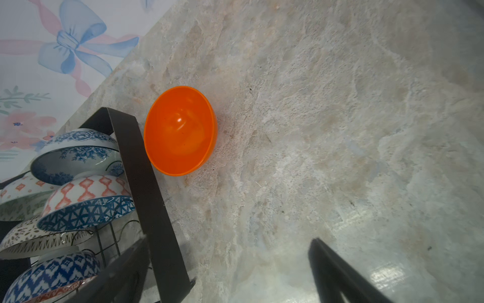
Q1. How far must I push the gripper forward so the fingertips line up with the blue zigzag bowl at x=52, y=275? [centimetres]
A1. 8.0 centimetres

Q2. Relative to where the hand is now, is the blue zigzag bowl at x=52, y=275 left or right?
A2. left

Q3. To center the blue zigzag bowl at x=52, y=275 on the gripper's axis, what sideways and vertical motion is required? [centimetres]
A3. 24.6 centimetres left; 16.6 centimetres down

